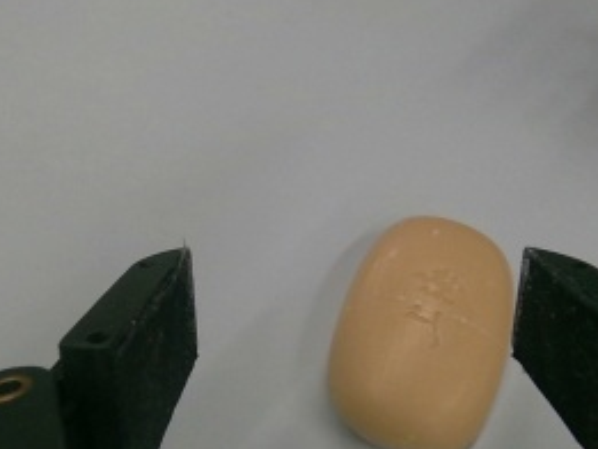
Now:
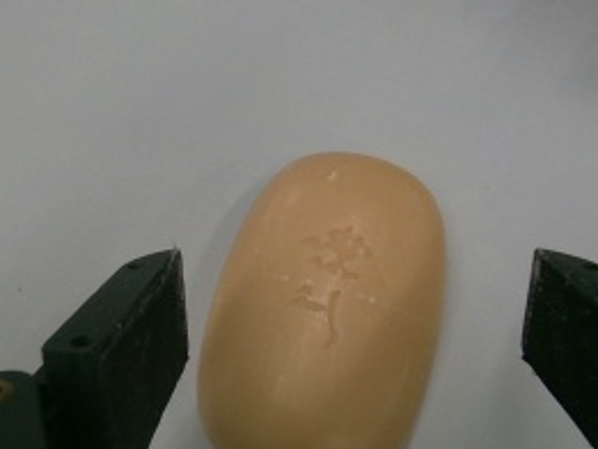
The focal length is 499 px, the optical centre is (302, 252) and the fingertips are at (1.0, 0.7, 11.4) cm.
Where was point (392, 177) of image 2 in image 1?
[477, 238]
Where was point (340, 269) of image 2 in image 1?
[441, 296]
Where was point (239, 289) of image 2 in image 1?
[365, 302]
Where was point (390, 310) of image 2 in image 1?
[476, 329]
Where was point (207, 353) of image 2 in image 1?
[337, 345]
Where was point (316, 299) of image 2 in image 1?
[424, 315]
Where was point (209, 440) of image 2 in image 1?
[330, 407]
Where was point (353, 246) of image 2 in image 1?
[450, 282]
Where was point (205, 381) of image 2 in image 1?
[335, 363]
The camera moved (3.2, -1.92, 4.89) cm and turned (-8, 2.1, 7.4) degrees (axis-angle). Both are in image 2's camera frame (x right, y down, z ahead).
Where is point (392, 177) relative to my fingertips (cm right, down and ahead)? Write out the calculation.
Same point in image 1: (477, 238)
Lens distortion: small
With the camera's turn undone = (477, 238) rotated by (8, -2.1, -7.4) degrees = (452, 147)
Shift in x = 452 - 392 = 60 px
Pixels from centre = 452 - 302 = 150 px
Depth = (focal length * move right - pixels from centre * move ahead) / shift = (499 * 3.2 - 150 * 4.89) / 60 = (1596.8 - 733.5) / 60 = 863.3 / 60 = 14.4 cm
Right of the camera = (x - centre x) * depth / focal length = (392 - 302) * 14.4 / 499 = 2.6 cm
Down from the camera = (y - centre y) * depth / focal length = (177 - 252) * 14.4 / 499 = -2.2 cm
From the fingertips = (right, down, depth) - fingertips = (2.6, -2.2, 14.4) - (1.0, 0.7, 11.4) = (1.6, -2.9, 3.0) cm
Is that point where the fingertips would close? no
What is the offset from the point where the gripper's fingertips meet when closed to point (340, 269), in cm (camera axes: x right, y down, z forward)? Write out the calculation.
Same point in image 1: (441, 296)
Lens distortion: small
With the camera's turn undone = (441, 296) rotated by (8, -2.1, -7.4) degrees = (421, 209)
Shift in x = 421 - 340 = 81 px
Pixels from centre = 421 - 302 = 119 px
Depth = (focal length * move right - pixels from centre * move ahead) / shift = (499 * 3.2 - 119 * 4.89) / 81 = (1596.8 - 581.91) / 81 = 1014.89 / 81 = 12.5 cm
Right of the camera = (x - centre x) * depth / focal length = (340 - 302) * 12.5 / 499 = 1.0 cm
Down from the camera = (y - centre y) * depth / focal length = (269 - 252) * 12.5 / 499 = 0.4 cm
From the fingertips = (right, down, depth) - fingertips = (1.0, 0.4, 12.5) - (1.0, 0.7, 11.4) = (0.0, -0.3, 1.1) cm
Is that point where the fingertips would close? maybe
